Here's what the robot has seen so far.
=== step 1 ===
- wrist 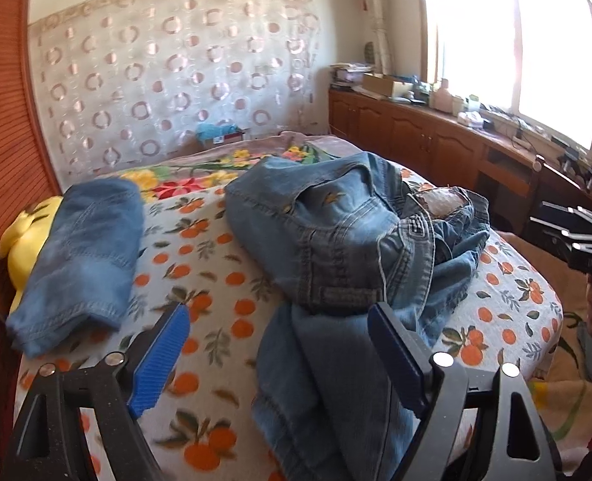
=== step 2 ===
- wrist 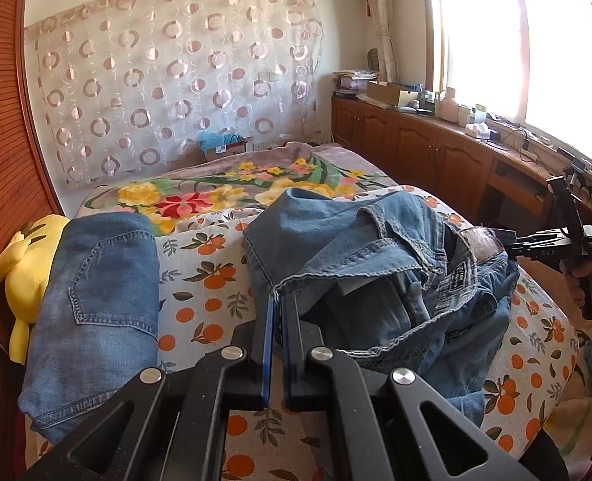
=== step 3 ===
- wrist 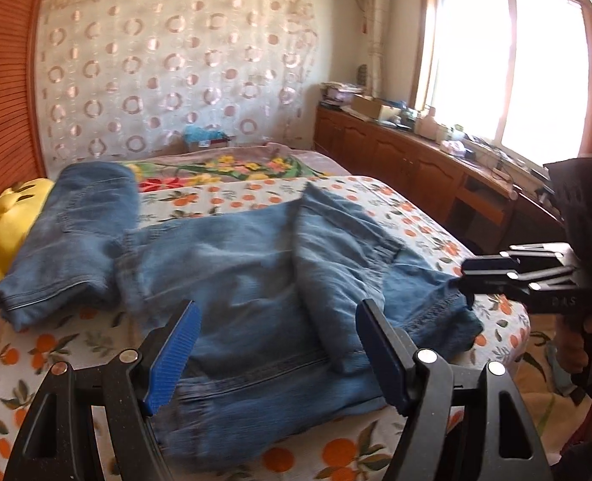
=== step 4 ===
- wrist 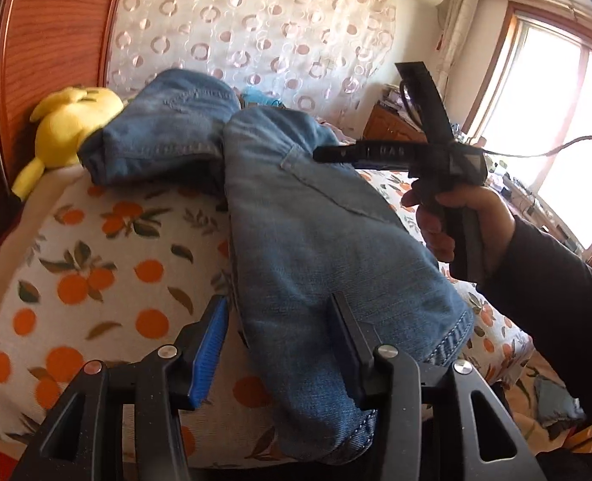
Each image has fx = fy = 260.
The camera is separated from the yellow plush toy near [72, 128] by 387 millimetres.
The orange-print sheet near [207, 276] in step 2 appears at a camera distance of 279 millimetres.
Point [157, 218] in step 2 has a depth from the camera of 841 millimetres.
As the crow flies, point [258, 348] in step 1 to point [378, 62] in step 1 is 2236 millimetres.
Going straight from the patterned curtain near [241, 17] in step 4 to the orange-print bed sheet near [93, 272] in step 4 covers 2058 millimetres.
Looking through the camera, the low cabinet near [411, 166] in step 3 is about 1468 millimetres away.
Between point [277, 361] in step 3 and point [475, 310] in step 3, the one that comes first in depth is point [277, 361] in step 3.
